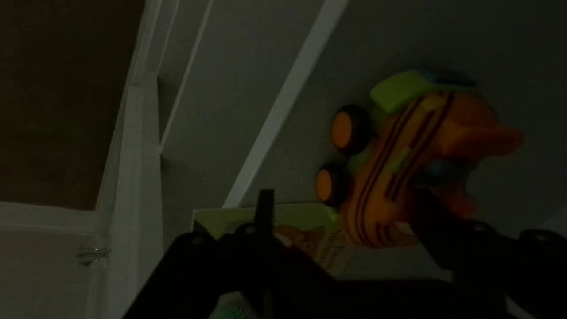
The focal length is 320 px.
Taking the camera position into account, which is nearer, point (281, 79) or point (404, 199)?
point (404, 199)

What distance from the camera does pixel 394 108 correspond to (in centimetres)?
16.8

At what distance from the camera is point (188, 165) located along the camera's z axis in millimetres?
529

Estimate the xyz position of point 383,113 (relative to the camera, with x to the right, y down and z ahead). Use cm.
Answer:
(5.4, -2.6, 17.8)

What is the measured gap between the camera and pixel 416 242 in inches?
7.94

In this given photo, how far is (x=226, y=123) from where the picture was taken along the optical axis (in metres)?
0.501

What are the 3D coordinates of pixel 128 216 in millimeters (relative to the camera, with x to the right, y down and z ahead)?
(-197, 69, 410)

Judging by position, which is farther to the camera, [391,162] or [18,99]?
[18,99]

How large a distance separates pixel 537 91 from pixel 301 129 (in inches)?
7.05

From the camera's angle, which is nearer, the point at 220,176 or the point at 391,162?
the point at 391,162

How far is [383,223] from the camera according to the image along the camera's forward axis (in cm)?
18.5

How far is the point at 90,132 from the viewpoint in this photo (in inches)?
33.43

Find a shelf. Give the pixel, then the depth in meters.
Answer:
[292, 173], 0.211 meters

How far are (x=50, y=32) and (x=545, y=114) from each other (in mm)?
854

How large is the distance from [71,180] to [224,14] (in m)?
0.781

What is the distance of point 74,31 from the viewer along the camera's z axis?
697mm

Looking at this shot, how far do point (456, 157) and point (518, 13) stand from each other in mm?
94

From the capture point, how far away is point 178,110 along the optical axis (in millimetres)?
466

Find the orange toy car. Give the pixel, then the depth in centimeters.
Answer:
(381, 177), 18.1 centimeters
